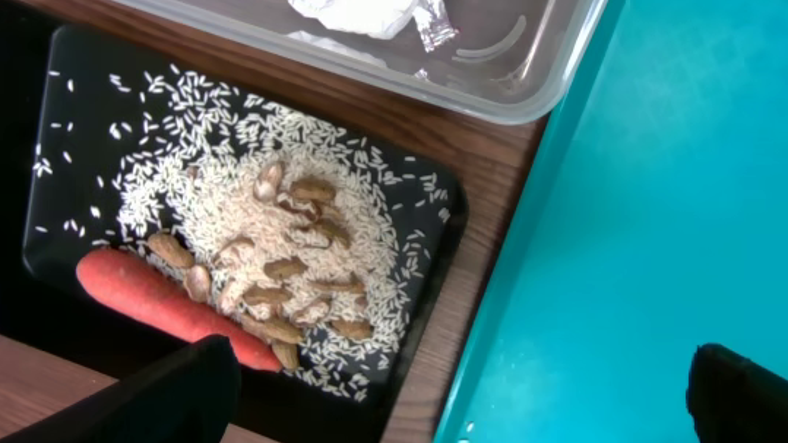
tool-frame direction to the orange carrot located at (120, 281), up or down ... down
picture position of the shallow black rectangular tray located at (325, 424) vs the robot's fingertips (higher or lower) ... lower
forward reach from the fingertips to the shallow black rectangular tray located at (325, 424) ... 130 mm
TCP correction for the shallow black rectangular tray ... left 87 mm; down 186 mm
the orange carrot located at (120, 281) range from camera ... 278 mm
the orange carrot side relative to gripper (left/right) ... left
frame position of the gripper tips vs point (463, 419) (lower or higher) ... higher
